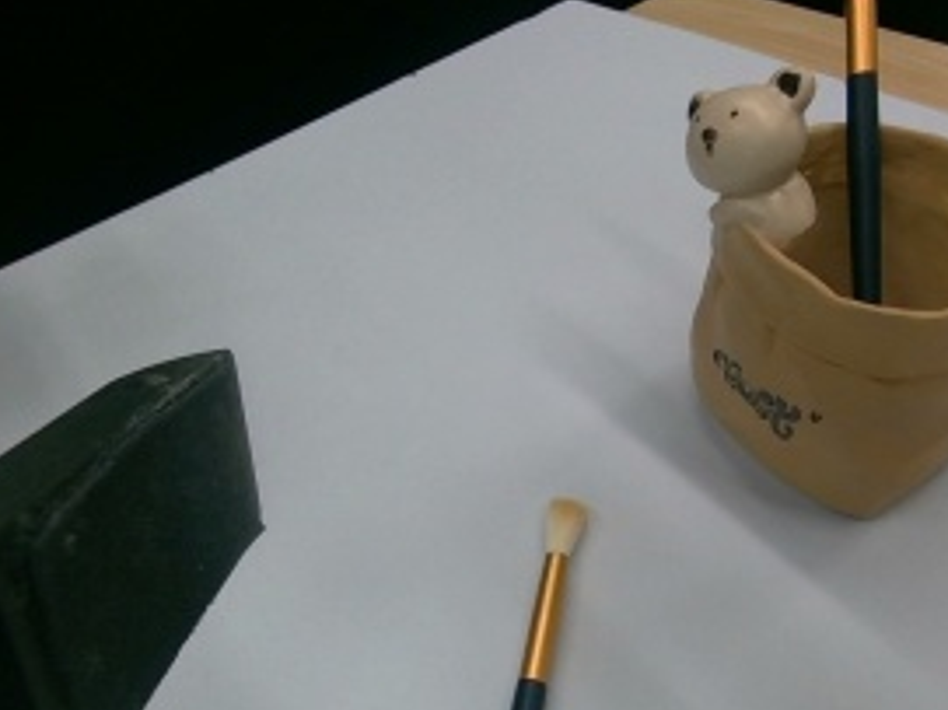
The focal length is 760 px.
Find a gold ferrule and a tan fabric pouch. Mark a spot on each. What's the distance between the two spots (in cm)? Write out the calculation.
Gold ferrule: at (554, 571), depth ≈ 20.2 cm
Tan fabric pouch: at (848, 386), depth ≈ 17.3 cm
Gap across the image ≈ 8.3 cm
Depth gap = 20.2 - 17.3 = 2.9 cm
Straight-line distance = √(gap across the image² + depth gap²) = √(8.3² + 2.9²) = 8.8 cm
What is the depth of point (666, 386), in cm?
24.8
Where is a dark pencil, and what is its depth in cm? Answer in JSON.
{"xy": [862, 120], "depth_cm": 19.2}
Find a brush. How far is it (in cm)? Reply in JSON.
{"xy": [564, 512], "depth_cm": 21.5}
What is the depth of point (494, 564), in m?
0.21
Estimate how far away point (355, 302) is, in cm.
30.2
